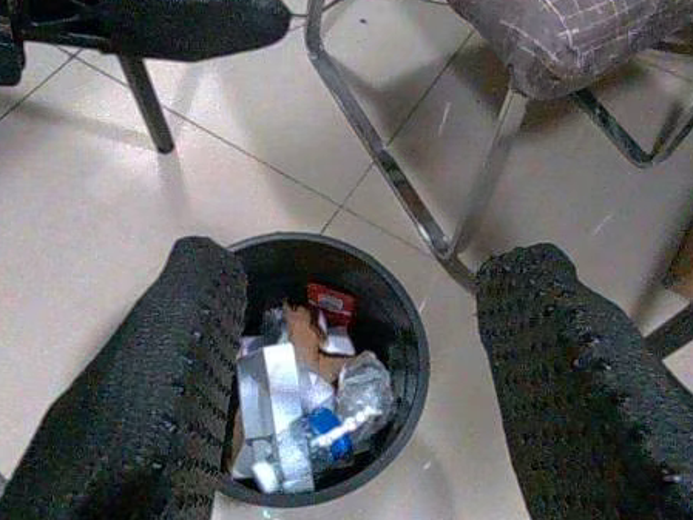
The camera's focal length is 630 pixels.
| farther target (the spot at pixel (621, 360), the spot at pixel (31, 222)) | The spot at pixel (31, 222) |
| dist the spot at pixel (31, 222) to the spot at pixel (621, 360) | 96cm |
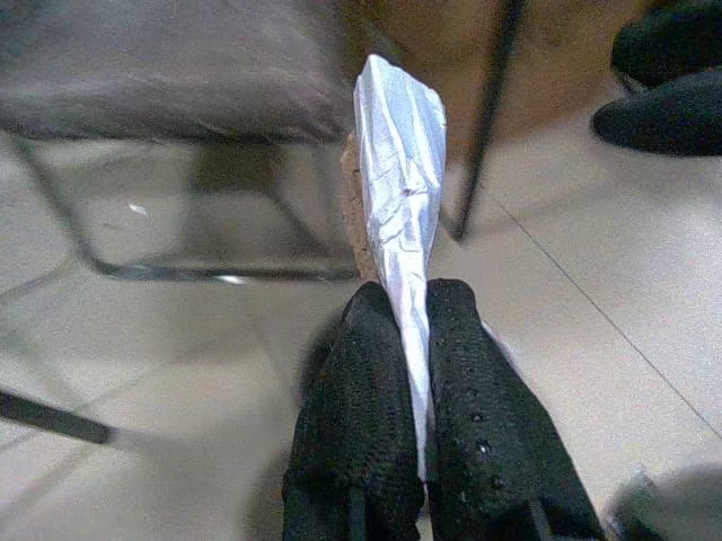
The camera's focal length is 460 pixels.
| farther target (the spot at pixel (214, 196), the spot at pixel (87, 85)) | The spot at pixel (214, 196) |
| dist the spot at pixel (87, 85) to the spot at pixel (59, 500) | 59cm |
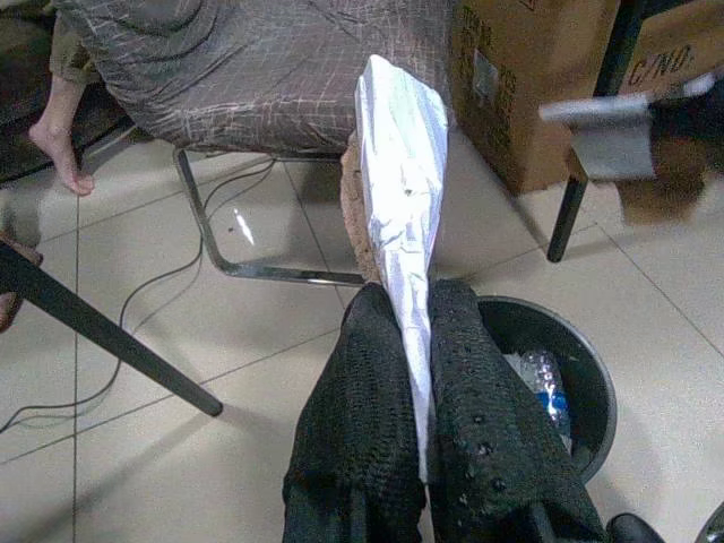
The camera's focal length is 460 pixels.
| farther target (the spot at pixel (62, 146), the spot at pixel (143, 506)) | The spot at pixel (62, 146) |
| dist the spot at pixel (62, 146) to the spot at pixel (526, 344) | 114cm |
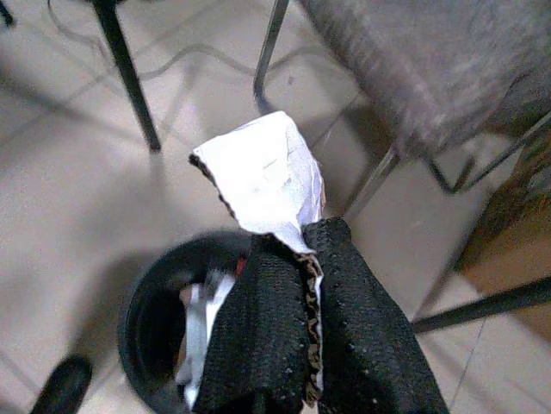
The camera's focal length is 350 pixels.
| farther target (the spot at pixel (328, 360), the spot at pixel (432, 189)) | The spot at pixel (432, 189) |
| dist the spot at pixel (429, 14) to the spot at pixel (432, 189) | 48cm |
